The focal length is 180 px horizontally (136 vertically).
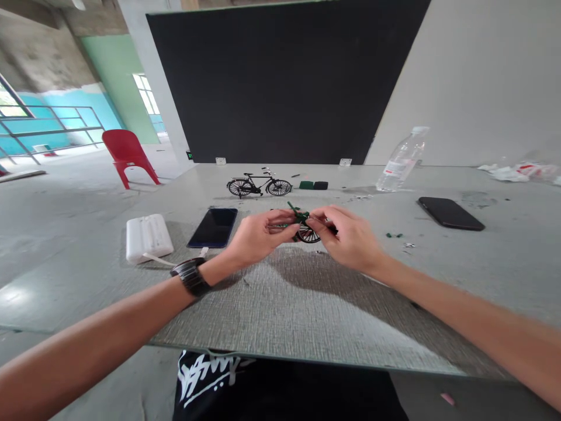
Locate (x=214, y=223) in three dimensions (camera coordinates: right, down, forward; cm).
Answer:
(-15.0, 3.8, 39.6)

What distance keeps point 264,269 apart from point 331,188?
41.7 centimetres

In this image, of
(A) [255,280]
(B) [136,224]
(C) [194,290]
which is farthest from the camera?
(B) [136,224]

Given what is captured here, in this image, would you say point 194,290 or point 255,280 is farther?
point 255,280

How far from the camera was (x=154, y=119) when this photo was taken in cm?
498.9

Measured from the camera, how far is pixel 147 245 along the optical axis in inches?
11.71

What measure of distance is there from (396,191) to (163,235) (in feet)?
2.14

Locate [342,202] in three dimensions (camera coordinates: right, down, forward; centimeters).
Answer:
(16.8, -3.0, 51.6)

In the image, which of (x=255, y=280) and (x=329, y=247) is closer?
(x=329, y=247)

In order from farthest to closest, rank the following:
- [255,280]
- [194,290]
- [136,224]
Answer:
[136,224]
[255,280]
[194,290]

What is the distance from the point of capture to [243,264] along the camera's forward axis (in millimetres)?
233

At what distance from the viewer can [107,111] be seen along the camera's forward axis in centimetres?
382.3

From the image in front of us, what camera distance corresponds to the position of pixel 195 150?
2.574 ft

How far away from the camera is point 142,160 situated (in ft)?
6.87

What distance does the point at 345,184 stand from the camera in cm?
63.9

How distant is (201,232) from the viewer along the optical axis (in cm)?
36.5

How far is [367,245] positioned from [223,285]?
0.713 feet

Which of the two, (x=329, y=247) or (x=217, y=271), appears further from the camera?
(x=329, y=247)

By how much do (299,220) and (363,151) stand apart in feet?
2.33

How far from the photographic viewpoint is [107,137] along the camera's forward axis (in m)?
1.87

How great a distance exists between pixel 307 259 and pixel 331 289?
68 millimetres

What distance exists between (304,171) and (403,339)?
2.177ft

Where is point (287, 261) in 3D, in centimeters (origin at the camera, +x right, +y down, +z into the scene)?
(1.1, 11.5, 31.5)
